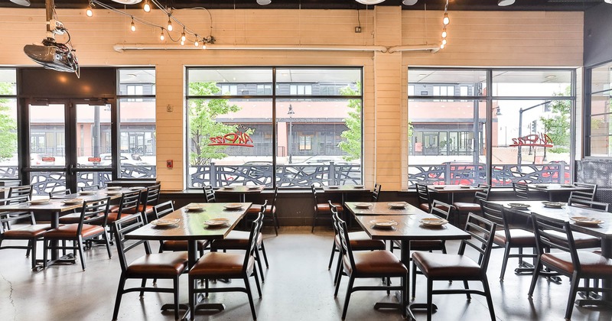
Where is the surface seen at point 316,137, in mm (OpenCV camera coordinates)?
(219, -494, 6574)

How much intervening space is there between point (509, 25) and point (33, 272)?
29.7 ft

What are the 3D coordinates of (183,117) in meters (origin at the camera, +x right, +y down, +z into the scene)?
(-2.51, -0.88, 6.34)

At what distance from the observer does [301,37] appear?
6344 mm

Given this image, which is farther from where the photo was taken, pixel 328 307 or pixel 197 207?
pixel 197 207

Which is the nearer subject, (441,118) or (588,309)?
(588,309)

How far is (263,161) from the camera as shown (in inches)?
259

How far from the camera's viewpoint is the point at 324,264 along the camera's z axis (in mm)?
4082

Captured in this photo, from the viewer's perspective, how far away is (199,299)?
3.09 m

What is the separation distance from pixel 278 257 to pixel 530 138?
6053mm

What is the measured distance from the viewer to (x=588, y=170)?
6262 mm

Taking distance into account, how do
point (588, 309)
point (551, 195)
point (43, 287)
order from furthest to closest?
point (551, 195) > point (43, 287) > point (588, 309)

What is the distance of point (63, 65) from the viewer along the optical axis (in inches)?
171

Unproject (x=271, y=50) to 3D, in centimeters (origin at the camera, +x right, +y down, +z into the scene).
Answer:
(-71, -225, 636)

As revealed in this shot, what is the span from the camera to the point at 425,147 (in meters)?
6.66

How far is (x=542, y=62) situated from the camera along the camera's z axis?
21.3 ft

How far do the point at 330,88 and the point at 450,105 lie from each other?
263 cm

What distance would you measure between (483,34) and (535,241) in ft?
16.2

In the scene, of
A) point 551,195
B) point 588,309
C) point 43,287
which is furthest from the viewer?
point 551,195

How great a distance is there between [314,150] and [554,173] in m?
5.20

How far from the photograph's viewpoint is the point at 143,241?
294 cm

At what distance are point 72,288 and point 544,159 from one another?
28.0 feet

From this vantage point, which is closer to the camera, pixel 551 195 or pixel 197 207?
pixel 197 207
